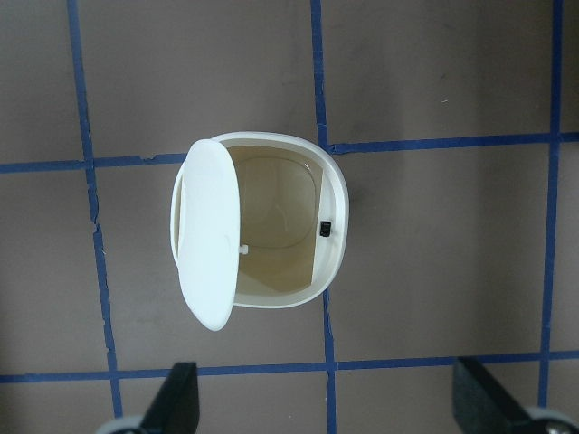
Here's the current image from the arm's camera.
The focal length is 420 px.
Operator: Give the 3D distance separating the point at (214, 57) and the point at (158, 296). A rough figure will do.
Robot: My estimate is 26 cm.
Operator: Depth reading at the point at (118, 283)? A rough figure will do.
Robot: Maybe 45 cm.
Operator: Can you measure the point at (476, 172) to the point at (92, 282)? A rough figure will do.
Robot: Straight line: 42 cm.
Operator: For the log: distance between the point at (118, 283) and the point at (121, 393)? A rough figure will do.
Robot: I'd say 13 cm.
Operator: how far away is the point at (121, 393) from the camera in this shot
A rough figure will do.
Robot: 47 cm from the camera.
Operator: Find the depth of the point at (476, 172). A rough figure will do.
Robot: 43 cm or so.
